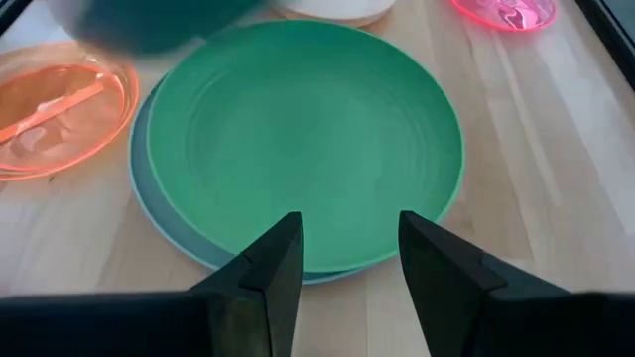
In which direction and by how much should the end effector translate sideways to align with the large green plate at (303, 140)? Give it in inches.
About 0.9 inches left.

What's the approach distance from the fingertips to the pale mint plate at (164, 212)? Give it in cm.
I'd say 10.8 centimeters.

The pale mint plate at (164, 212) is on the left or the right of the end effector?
That's left.

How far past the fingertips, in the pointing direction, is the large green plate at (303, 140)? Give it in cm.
About 18.4 centimeters, forward only.

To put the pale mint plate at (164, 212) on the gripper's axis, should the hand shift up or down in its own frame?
It's down.

